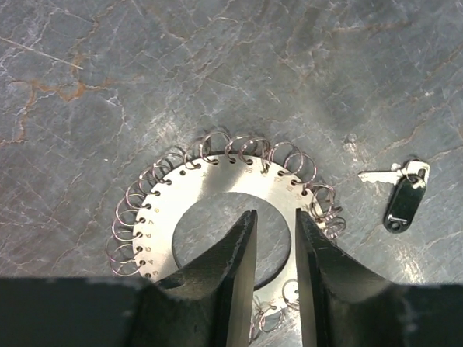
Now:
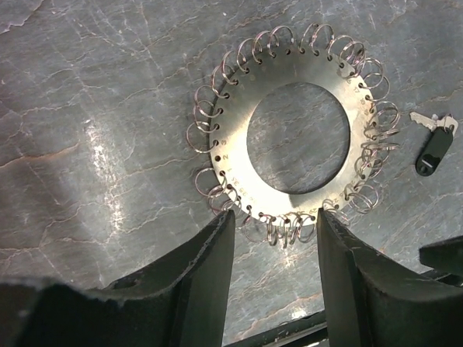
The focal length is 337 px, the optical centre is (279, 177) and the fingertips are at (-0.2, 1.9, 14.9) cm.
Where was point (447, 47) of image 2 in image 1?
[389, 82]
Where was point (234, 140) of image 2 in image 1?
[162, 260]
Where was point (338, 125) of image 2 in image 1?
[271, 216]
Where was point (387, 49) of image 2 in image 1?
[304, 118]
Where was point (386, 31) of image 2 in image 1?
[296, 99]
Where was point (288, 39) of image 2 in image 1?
[180, 159]
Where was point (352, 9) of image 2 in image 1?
[243, 94]
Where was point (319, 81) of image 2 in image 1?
[230, 186]
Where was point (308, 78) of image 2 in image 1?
[217, 188]
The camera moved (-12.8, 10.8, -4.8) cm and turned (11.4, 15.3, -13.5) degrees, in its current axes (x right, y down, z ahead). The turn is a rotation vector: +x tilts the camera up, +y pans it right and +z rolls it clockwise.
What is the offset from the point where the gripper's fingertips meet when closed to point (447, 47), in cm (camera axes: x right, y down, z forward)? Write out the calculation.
Same point in image 1: (389, 82)
Lens distortion: small
Corrected for the turn = (389, 82) rotated by (-11.4, -15.3, 13.5) degrees = (304, 170)
Disparity in x = 304 - 447 = -143 px
Pixels from centre = 304 - 279 = 25 px
Depth = (focal length * move right - pixels from centre * move ahead) / disparity = (337 * (-12.8) - 25 * (-4.8)) / (-143) = (-4313.6 - (-120)) / (-143) = -4193.6 / (-143) = 29.3 cm
Right of the camera = (x - centre x) * depth / focal length = (447 - 279) * 29.3 / 337 = 14.6 cm
Down from the camera = (y - centre y) * depth / focal length = (47 - 177) * 29.3 / 337 = -11.3 cm
Offset = (right, down, depth) - fingertips = (14.6, -11.3, 29.3) - (-0.2, 1.9, 14.9) = (14.8, -13.2, 14.4) cm
Is that point where the fingertips would close? no
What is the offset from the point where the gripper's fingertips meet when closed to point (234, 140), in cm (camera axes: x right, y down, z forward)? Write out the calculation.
Same point in image 1: (162, 260)
Lens distortion: small
Corrected for the turn = (162, 260) rotated by (-11.4, -15.3, 13.5) degrees = (4, 306)
Disparity in x = 4 - 234 = -230 px
Pixels from centre = 4 - 279 = -275 px
Depth = (focal length * move right - pixels from centre * move ahead) / disparity = (337 * (-12.8) - (-275) * (-4.8)) / (-230) = (-4313.6 - 1320) / (-230) = -5633.6 / (-230) = 24.5 cm
Right of the camera = (x - centre x) * depth / focal length = (234 - 279) * 24.5 / 337 = -3.3 cm
Down from the camera = (y - centre y) * depth / focal length = (140 - 177) * 24.5 / 337 = -2.7 cm
Offset = (right, down, depth) - fingertips = (-3.3, -2.7, 24.5) - (-0.2, 1.9, 14.9) = (-3.1, -4.6, 9.6) cm
Is that point where the fingertips would close? no
